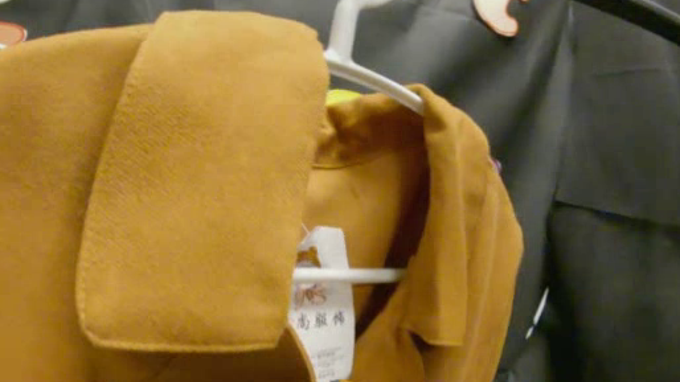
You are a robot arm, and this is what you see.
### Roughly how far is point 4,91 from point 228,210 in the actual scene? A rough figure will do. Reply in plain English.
Between point 4,91 and point 228,210, the distance is 7 centimeters.

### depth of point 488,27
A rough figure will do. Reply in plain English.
Looking through the camera, point 488,27 is about 78 centimeters away.

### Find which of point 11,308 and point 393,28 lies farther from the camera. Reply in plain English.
Of point 11,308 and point 393,28, the one sitting further away is point 393,28.

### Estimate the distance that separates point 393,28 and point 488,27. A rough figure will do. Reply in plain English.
The 3D distance between point 393,28 and point 488,27 comes to 22 centimeters.

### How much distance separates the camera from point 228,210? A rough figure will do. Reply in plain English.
Looking through the camera, point 228,210 is about 10 centimeters away.

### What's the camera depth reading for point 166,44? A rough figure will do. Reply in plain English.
From the viewpoint of this photo, point 166,44 is 10 centimeters away.

